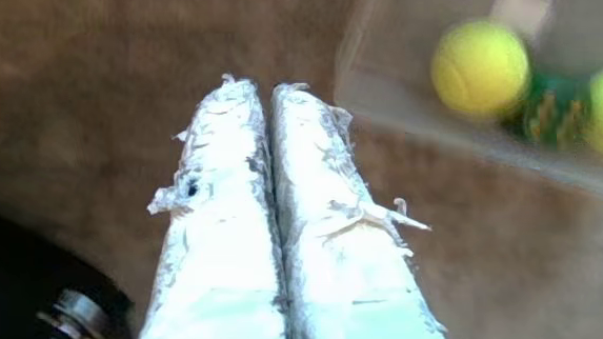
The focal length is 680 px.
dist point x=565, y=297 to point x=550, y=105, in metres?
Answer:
0.225 metres
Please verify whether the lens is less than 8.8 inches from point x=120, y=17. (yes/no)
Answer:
no
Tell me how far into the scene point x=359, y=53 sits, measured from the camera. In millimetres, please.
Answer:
538 millimetres
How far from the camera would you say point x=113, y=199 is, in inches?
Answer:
22.8 inches
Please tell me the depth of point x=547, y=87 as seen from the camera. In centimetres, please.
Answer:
51.2 centimetres
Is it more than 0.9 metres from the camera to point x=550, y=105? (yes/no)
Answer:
no
